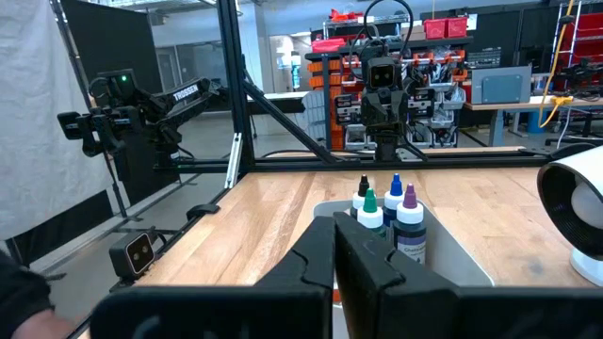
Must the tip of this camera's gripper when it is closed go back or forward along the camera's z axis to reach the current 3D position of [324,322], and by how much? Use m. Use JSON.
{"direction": "back", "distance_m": 0.073}

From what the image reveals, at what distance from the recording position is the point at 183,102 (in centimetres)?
73.9

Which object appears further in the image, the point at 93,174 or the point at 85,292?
the point at 93,174

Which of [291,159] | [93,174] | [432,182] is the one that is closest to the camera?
[432,182]

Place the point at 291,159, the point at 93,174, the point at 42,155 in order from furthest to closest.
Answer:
the point at 93,174, the point at 42,155, the point at 291,159

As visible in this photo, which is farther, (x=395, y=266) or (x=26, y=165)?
(x=26, y=165)

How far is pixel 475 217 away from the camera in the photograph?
0.495 m

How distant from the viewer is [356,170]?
0.754m

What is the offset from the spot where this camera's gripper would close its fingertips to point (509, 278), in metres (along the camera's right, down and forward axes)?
(0.232, 0.108, 0.246)

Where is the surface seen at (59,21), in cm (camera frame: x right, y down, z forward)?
(-161.9, -99.4, 200.3)

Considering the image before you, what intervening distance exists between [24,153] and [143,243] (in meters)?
1.983

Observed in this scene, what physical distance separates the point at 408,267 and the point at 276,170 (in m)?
0.738

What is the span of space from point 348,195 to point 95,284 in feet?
5.896

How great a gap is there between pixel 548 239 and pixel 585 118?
3.608m

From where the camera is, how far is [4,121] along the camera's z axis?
66.67 inches

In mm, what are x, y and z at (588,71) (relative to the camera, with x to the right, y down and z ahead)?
(2120, -742, 2247)

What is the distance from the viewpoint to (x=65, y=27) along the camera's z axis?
6.657 feet

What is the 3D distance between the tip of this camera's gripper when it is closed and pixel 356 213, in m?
0.241

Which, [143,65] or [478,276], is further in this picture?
[143,65]

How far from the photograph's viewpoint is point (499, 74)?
6.629 ft

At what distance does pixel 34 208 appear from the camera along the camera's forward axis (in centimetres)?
180.7

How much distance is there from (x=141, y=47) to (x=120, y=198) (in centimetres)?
135.7

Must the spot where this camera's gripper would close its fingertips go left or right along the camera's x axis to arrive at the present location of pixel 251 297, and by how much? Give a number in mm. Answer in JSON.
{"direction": "left", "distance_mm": 17}

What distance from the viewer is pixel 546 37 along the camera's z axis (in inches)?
147.45

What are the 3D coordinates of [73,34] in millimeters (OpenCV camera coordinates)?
(-1575, -936, 2067)

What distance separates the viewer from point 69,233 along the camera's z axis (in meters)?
2.058

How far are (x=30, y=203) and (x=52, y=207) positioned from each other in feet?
0.457
